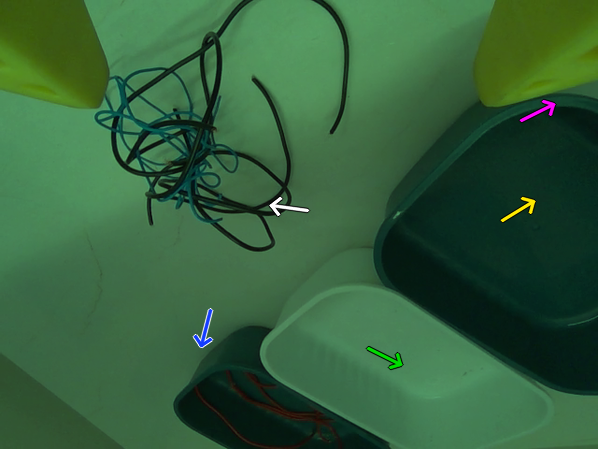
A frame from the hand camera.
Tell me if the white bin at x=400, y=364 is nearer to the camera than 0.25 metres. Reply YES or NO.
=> NO.
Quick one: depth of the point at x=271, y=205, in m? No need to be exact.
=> 0.32 metres.
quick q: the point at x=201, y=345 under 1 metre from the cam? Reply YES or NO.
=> YES.
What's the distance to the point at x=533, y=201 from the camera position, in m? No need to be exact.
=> 0.28 metres.
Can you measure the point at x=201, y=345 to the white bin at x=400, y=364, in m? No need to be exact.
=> 0.24 metres.
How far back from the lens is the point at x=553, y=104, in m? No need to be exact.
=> 0.18 metres.
